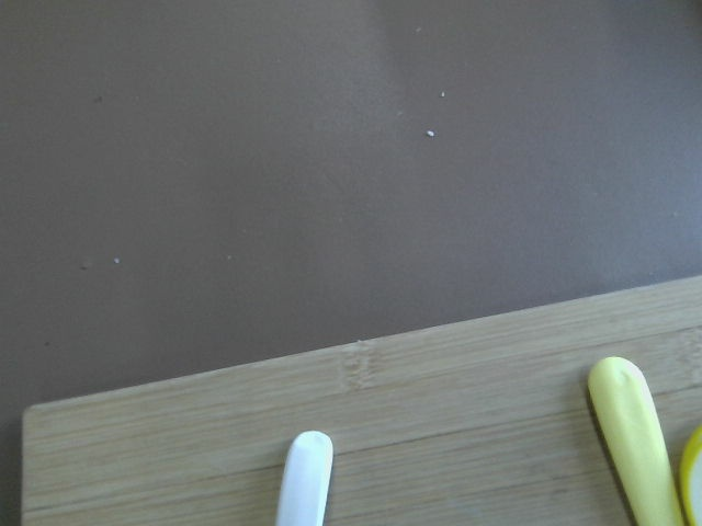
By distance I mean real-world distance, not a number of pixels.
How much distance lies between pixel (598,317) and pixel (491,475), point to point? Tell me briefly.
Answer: Estimated: 7.6 cm.
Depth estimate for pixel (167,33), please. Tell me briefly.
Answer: About 28.4 cm.
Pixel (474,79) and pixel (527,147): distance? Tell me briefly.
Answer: 4.6 cm
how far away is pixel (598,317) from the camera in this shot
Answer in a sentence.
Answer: Pixel (598,317) sits about 20.6 cm away.
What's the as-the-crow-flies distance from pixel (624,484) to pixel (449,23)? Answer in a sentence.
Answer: It comes to 23.3 cm.
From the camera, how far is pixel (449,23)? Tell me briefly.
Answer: Looks like 27.3 cm.
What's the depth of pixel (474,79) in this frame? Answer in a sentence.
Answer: The camera is 26.2 cm from pixel (474,79).
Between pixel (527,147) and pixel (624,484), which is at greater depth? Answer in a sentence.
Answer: The farther one is pixel (527,147).
